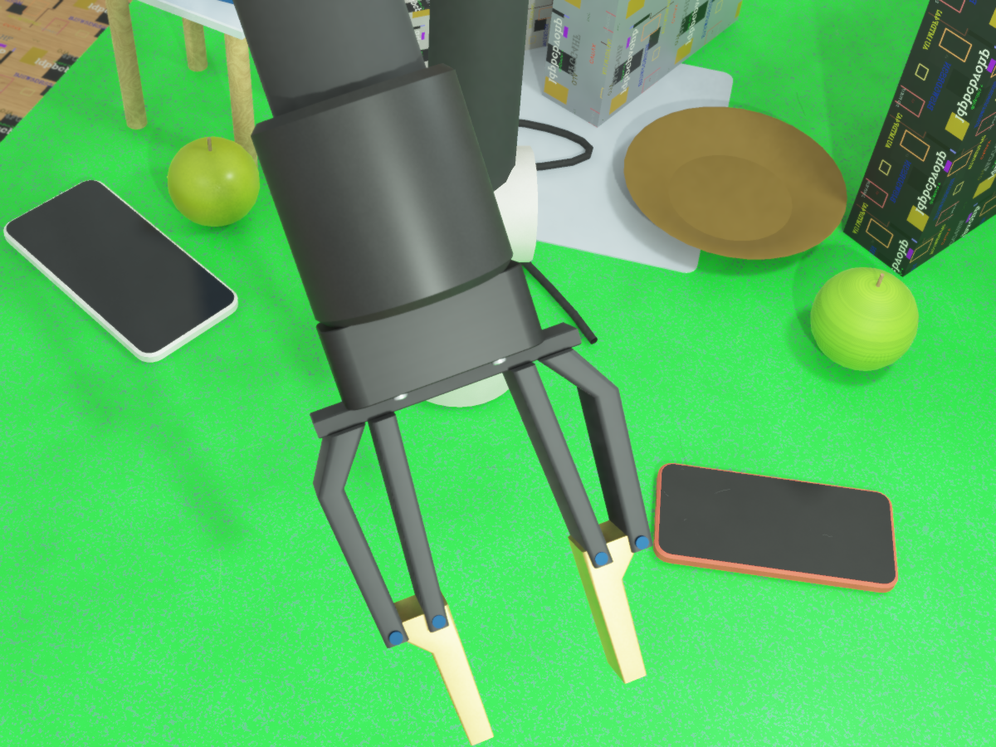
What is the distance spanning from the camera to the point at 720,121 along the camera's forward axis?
102.0 cm

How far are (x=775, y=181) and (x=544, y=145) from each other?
0.17 meters

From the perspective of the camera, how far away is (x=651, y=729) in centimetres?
72.1

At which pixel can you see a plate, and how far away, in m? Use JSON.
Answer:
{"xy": [735, 183], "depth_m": 0.996}

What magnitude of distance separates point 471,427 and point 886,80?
0.50 m

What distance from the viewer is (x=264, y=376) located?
2.805 ft

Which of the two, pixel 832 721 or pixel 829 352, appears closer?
pixel 832 721

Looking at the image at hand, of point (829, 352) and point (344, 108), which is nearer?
point (344, 108)

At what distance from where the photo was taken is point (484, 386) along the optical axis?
0.84 m

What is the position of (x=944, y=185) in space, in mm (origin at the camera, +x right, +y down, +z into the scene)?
(291, -123, 888)

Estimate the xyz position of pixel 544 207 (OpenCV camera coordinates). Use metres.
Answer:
(0.033, -0.119, 0.971)

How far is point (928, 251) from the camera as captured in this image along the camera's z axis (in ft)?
3.13

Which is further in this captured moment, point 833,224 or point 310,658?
point 833,224

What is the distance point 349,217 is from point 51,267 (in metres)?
0.54

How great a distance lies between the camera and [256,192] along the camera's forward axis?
92.1cm

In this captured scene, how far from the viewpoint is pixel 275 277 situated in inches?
35.81

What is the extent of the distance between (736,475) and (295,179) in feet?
1.56

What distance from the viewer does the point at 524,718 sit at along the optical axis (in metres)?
0.72
